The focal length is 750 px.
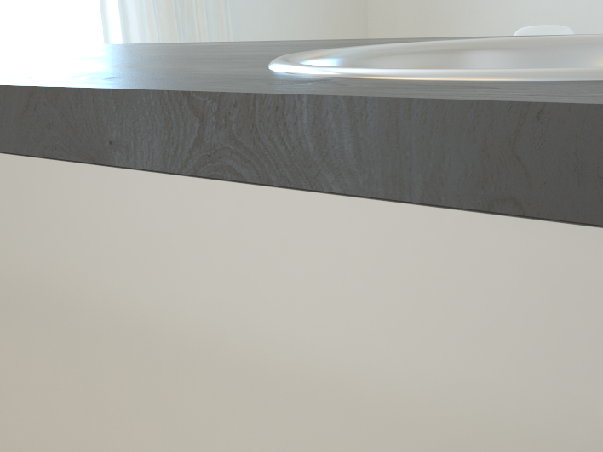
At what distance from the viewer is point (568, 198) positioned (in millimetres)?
251

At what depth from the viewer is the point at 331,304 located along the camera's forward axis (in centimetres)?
33

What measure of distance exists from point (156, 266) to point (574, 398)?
217 millimetres

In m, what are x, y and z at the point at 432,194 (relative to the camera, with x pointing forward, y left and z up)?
(0.28, -0.05, 0.01)

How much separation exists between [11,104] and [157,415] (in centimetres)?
20

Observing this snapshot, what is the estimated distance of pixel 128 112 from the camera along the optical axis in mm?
377

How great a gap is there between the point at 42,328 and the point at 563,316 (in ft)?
1.09

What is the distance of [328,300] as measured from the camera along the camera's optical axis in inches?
12.9

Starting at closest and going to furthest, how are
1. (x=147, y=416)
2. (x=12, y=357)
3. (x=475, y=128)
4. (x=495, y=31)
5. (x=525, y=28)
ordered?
(x=475, y=128) < (x=147, y=416) < (x=12, y=357) < (x=525, y=28) < (x=495, y=31)

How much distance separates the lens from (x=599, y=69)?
31 centimetres

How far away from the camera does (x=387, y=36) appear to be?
4.78 m

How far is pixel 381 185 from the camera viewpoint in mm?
296

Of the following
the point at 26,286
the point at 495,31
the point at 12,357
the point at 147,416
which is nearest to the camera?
the point at 147,416

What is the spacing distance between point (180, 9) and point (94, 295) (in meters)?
3.18

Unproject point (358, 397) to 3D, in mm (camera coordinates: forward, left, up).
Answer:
(331, -25, -75)

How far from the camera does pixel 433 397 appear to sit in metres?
0.31

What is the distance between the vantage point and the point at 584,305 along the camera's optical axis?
26cm

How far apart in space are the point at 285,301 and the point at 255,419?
71 millimetres

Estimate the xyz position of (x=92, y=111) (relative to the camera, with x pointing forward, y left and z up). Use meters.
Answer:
(0.39, 0.11, 0.06)

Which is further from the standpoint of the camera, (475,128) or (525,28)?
(525,28)

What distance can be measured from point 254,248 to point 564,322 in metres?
0.14

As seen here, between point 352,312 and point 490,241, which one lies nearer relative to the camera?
point 490,241

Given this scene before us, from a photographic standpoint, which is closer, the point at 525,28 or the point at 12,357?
the point at 12,357
